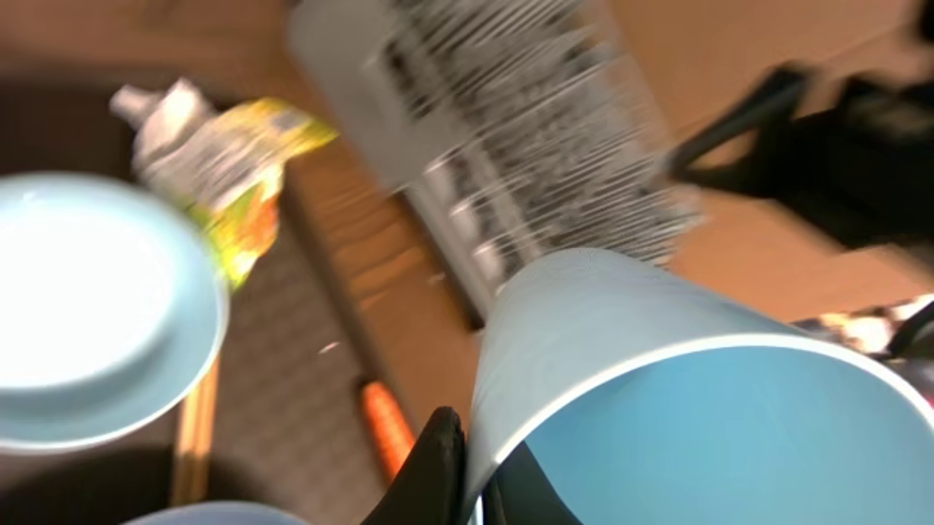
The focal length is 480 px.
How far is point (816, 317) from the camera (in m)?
0.825
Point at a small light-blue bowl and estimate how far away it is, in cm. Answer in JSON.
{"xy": [114, 301], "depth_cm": 25.2}
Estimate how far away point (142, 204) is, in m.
0.237
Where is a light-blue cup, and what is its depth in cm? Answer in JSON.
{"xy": [695, 416], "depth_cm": 12.4}
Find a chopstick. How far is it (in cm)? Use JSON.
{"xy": [196, 420], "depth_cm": 26.3}
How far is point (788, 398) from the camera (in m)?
0.104
